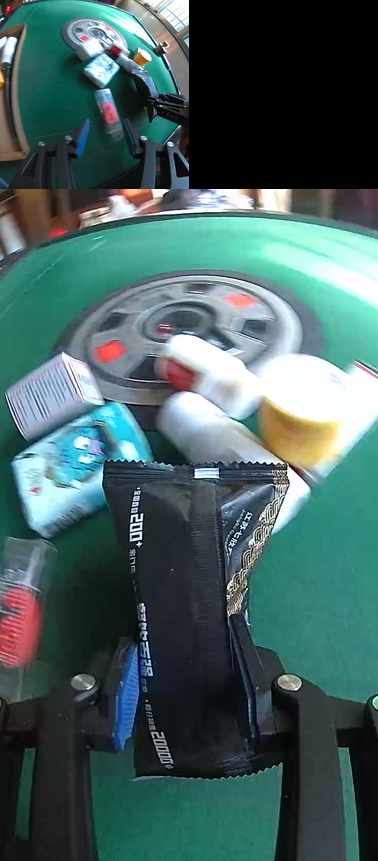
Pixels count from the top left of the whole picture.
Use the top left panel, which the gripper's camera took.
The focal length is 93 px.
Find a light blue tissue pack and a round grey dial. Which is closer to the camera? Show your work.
Light blue tissue pack: pixel (101, 70), depth ~ 19.2 cm
Round grey dial: pixel (94, 34), depth ~ 24.0 cm
Compare the depths: 19.2 < 24.0
Closer: light blue tissue pack
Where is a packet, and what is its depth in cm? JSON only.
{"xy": [144, 84], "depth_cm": 19.4}
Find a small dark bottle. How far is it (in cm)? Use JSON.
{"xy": [161, 47], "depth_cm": 34.5}
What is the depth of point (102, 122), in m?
0.18
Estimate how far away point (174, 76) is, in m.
0.42
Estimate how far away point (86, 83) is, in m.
0.19
